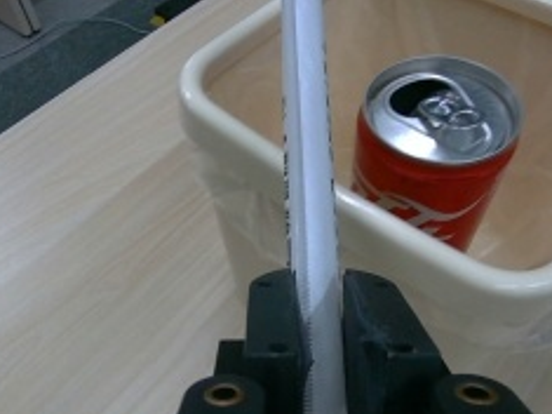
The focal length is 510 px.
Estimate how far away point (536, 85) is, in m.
0.249
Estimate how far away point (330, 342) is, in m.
0.097
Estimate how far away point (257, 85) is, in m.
0.230
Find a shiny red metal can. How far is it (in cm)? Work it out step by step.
Position in the image: (435, 151)
Edges: (363, 104), (502, 173)
Span in the image = sqrt((502 - 363)**2 + (173 - 104)**2) = 155 px
True span ~ 5.4 cm
Depth = focal length * true span / span in the image = 510 * 5.4 / 155 = 17.8 cm
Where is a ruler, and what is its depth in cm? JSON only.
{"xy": [306, 175], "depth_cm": 11.8}
